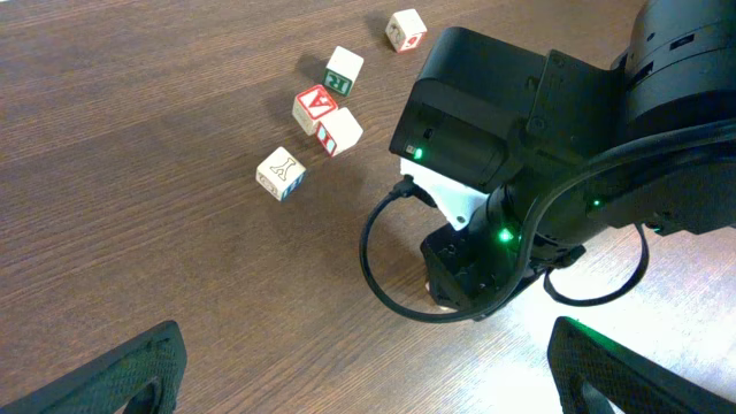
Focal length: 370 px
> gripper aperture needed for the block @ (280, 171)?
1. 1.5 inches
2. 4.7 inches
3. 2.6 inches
1
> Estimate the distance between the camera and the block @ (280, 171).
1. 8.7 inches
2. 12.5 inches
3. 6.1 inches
2
